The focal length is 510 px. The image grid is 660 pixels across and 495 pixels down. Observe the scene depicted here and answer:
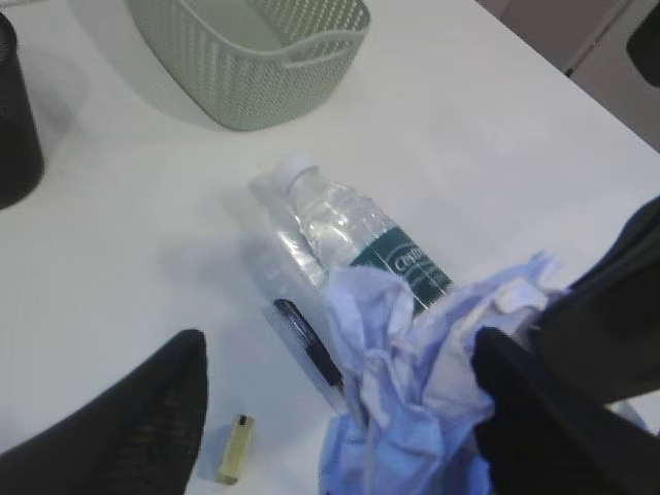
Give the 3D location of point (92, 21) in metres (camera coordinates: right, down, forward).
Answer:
(-0.211, -0.185, 0.453)

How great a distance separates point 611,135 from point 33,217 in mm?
598

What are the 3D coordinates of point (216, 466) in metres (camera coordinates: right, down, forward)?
(-0.064, 0.132, 0.286)

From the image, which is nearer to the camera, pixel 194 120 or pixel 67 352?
pixel 67 352

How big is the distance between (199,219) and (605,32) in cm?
147.0

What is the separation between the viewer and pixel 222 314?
13.27 inches

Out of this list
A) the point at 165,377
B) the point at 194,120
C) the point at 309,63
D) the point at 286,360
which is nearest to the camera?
the point at 165,377

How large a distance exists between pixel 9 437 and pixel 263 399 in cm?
13.5

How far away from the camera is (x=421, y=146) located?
1.611 feet

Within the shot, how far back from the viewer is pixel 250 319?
1.118ft

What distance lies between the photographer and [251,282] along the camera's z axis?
1.169 feet

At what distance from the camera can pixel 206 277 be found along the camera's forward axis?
0.348 meters

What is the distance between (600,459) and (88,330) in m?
0.300

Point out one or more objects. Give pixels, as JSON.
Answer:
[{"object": "paper", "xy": [413, 387]}]

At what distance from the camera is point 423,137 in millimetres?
500

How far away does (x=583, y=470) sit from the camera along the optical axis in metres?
0.071

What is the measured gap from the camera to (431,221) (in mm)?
440

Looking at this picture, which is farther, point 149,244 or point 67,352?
point 149,244
